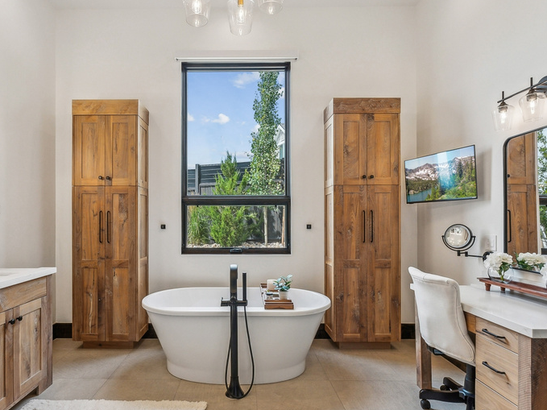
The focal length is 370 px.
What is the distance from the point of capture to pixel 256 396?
102 inches

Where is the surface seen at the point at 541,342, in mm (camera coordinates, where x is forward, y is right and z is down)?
(1748, 1179, 615)

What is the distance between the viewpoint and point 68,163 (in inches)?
148

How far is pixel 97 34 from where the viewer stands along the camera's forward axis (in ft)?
12.7

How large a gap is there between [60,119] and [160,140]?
1083 millimetres

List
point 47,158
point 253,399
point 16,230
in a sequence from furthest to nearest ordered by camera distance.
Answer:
point 47,158 → point 16,230 → point 253,399

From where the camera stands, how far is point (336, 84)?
4043mm

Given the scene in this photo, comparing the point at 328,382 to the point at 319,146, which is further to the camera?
the point at 319,146

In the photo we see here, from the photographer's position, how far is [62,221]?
371 cm

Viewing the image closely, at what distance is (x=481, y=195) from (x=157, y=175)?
2955 millimetres

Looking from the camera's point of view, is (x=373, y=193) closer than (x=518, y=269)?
No

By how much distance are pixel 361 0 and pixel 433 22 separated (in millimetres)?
740

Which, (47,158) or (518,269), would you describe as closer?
(518,269)

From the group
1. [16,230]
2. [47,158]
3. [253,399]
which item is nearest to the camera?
[253,399]

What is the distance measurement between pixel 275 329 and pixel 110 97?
2.89 meters

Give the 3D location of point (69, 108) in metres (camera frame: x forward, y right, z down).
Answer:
(3.80, -2.17, -1.02)

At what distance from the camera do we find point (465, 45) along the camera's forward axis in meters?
3.33

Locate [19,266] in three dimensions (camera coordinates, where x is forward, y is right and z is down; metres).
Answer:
(3.08, -2.25, 0.54)

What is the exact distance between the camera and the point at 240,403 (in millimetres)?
2481

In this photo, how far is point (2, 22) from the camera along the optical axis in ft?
9.67

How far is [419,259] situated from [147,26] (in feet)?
12.3

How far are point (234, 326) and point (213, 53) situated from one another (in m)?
2.79

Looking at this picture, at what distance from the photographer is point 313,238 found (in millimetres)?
3963
